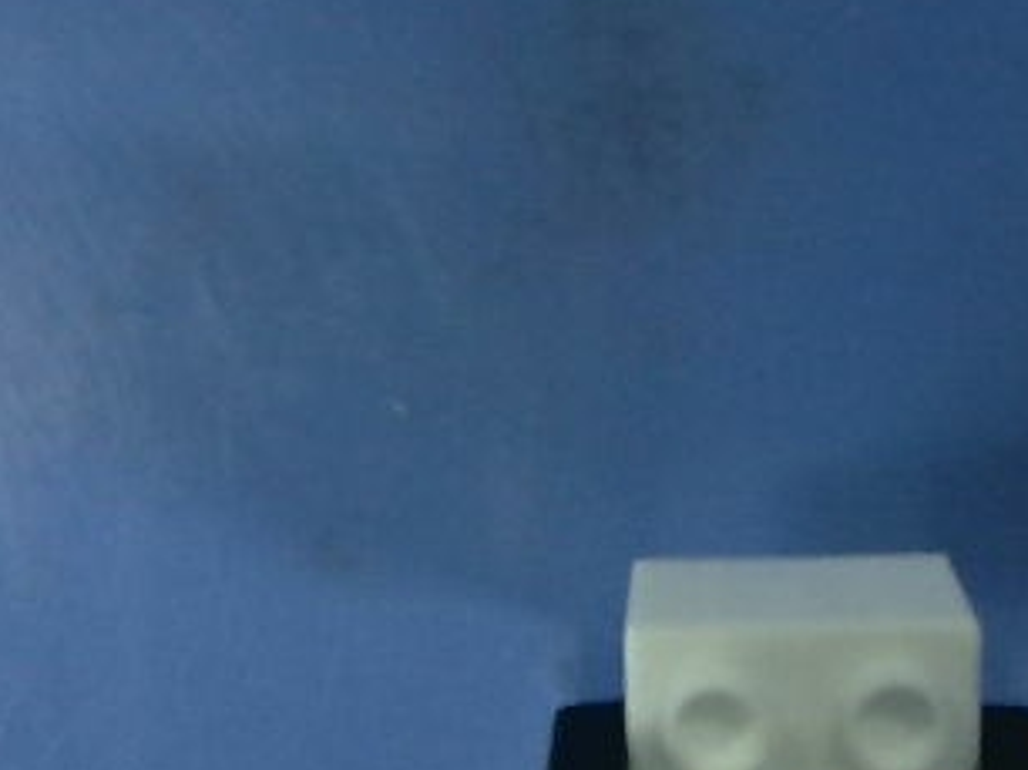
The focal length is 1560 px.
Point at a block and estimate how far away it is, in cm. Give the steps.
Location: (797, 690)
Opposite edges: (629, 756), (975, 756)
Size in pixels = 975 − 629 = 346 px
Actual size ≈ 3.2 cm
Depth = focal length × actual size / size in pixels = 1560 × 3.2 / 346 = 14.4 cm
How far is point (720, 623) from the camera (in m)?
0.146
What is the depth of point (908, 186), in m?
0.168
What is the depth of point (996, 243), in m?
0.168
